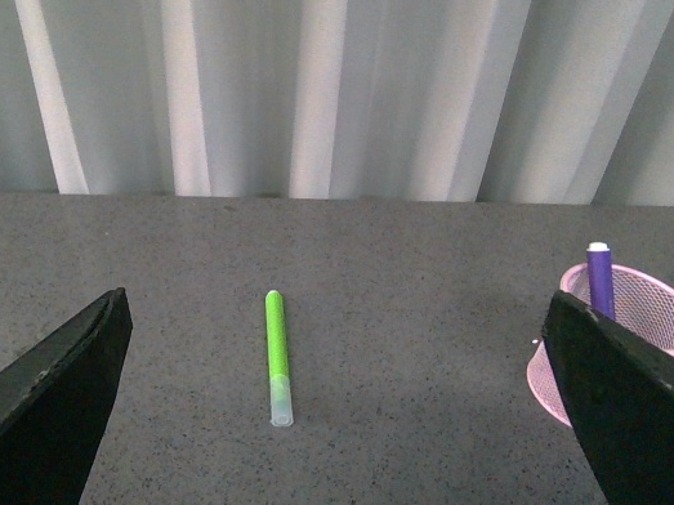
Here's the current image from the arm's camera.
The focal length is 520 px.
Need to know: does aligning with the purple pen at (599, 259) require a leftward move of the jaws?
no
Along the approach direction, how far must the gripper still advance to reach the purple pen at (599, 259)?
23.2 centimetres
